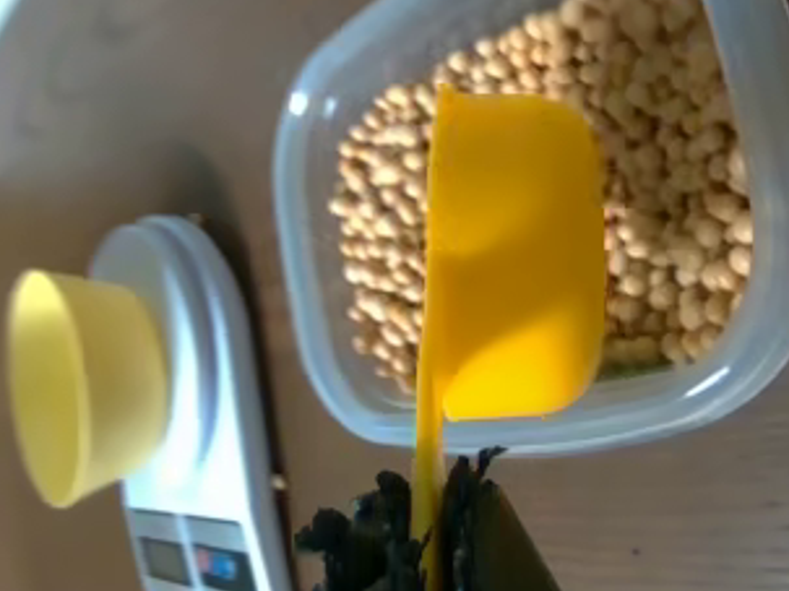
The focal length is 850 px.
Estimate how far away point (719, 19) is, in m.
0.153
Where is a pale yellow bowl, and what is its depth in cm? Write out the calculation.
Location: (84, 339)
Endpoints: (81, 279), (94, 489)
Size in the image = sqrt((94 - 81)^2 + (489 - 279)^2) = 210 px
Physical size: about 10.0 cm
Distance from the camera = focal length * physical size / size in the image = 850 * 10.0 / 210 = 40.5 cm
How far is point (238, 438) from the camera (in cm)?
40.3
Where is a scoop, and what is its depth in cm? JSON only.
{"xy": [516, 264], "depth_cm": 13.8}
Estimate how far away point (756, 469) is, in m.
0.228
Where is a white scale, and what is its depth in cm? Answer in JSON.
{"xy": [199, 508], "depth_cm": 43.7}
